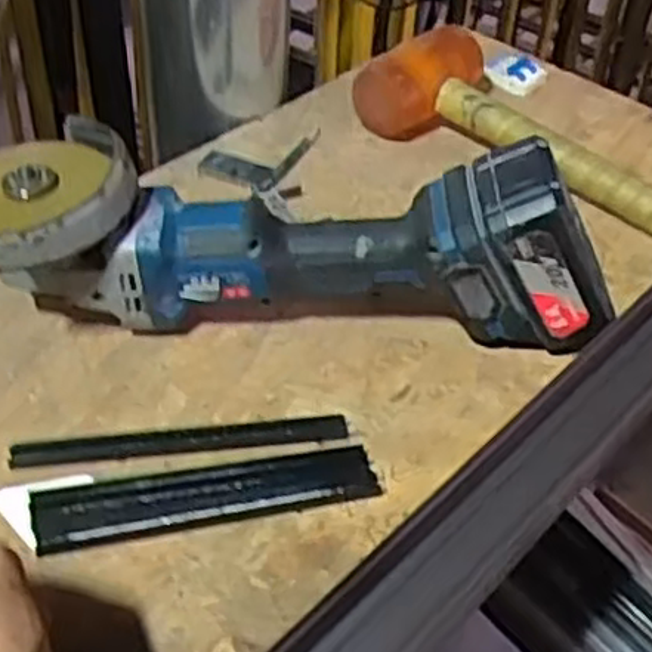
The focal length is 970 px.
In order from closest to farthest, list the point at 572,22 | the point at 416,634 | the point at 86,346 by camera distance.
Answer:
1. the point at 416,634
2. the point at 86,346
3. the point at 572,22

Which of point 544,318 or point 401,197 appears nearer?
point 544,318

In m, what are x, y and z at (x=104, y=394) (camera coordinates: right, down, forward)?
(-0.125, 0.038, 0.553)

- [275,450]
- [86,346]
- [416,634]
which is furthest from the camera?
[86,346]

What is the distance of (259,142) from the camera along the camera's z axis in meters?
0.746

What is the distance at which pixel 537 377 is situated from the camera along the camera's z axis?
58.4cm

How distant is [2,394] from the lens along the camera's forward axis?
552 mm

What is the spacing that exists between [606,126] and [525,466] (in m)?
0.388

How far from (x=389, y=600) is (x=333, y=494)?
6.9 centimetres

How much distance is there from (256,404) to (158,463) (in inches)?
2.65

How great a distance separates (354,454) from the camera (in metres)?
0.521

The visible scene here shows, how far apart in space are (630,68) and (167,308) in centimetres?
229.4

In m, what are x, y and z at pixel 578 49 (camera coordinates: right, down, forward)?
(0.658, -0.720, 2.509)

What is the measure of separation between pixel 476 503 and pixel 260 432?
124 millimetres

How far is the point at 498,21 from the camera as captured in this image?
2625 millimetres

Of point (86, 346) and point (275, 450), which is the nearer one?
point (275, 450)

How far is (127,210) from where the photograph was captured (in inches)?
21.17

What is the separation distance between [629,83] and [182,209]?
224.7cm

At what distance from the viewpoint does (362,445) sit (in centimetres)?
53.2

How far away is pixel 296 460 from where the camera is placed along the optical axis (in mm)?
518

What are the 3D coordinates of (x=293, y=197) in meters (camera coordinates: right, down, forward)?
(-0.023, -0.092, 0.695)

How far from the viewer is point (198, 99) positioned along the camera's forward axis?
787 millimetres
